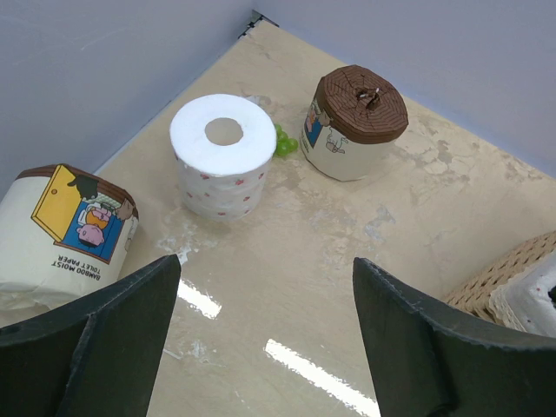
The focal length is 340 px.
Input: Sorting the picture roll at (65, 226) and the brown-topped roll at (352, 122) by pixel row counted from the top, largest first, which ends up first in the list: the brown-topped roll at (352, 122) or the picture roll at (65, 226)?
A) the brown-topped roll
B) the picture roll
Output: B) the picture roll
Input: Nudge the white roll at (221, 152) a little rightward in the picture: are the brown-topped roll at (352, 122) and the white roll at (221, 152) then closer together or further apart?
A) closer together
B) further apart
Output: A) closer together
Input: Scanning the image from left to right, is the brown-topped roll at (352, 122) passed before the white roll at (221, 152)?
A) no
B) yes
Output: A) no
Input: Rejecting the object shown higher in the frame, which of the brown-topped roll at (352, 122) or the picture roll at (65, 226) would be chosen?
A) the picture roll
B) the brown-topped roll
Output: A) the picture roll
